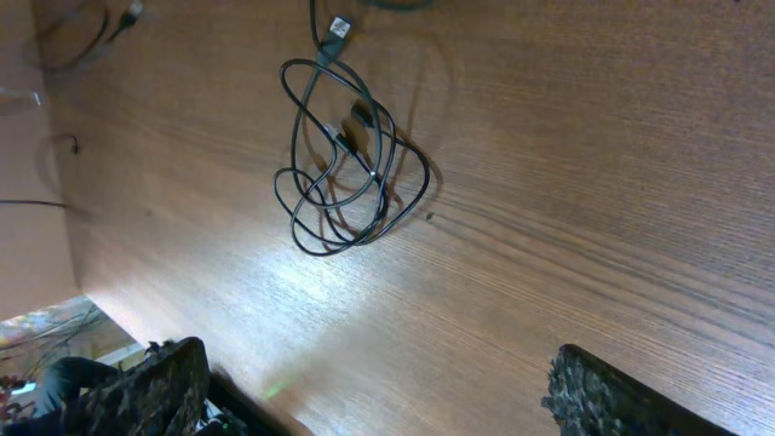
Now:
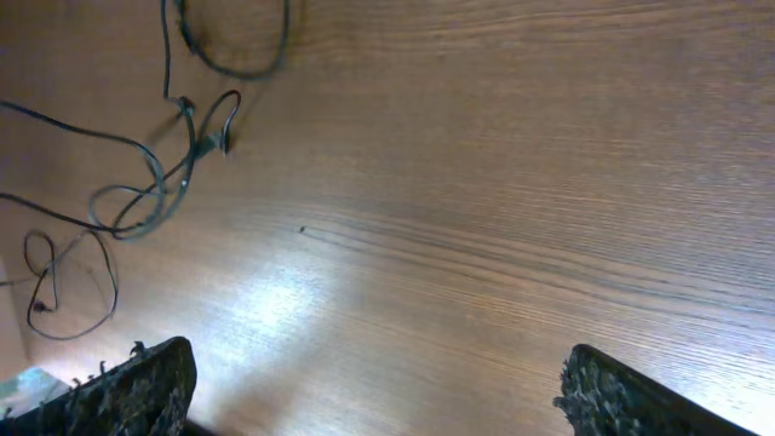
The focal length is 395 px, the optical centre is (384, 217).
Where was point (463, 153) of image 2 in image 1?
[734, 155]
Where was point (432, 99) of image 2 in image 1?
[702, 66]
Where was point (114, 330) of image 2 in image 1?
[167, 279]
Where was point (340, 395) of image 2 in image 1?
[437, 420]
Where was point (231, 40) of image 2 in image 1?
out of view
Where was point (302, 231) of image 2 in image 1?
[427, 219]
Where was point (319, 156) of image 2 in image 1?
[476, 125]
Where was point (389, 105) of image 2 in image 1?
[615, 67]
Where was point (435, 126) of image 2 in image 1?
[693, 108]
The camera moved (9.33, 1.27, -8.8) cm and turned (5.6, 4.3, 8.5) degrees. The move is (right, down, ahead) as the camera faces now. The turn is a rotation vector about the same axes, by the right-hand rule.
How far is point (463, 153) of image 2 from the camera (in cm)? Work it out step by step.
Same point in image 1: (734, 155)
Lens distortion: small
With the camera's turn undone = (734, 155) rotated by (-5.6, -4.3, -8.5) degrees = (670, 151)
Shift in x = 670 - 463 = 207 px
Pixels from centre = 670 - 384 = 286 px
Depth = (focal length × move right - pixels from centre × move ahead) / shift = (395 × 9.33 - 286 × (-8.8)) / 207 = (3685.35 - (-2516.8)) / 207 = 6202.15 / 207 = 30.0 cm
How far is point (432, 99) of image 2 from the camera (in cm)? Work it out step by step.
Same point in image 1: (702, 66)
Lens distortion: small
With the camera's turn undone = (702, 66) rotated by (-5.6, -4.3, -8.5) degrees = (626, 76)
Shift in x = 626 - 432 = 194 px
Pixels from centre = 626 - 384 = 242 px
Depth = (focal length × move right - pixels from centre × move ahead) / shift = (395 × 9.33 - 242 × (-8.8)) / 194 = (3685.35 - (-2129.6)) / 194 = 5814.95 / 194 = 30.0 cm
